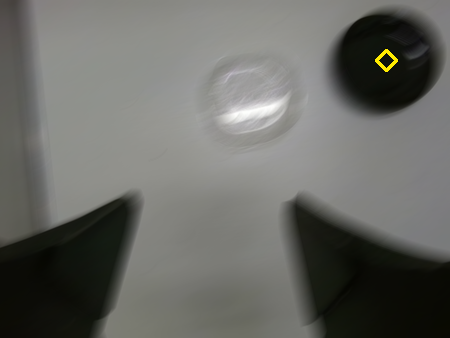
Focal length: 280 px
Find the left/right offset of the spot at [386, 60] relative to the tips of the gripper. About 257 mm right, I think.
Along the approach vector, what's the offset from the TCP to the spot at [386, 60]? 314 mm forward.
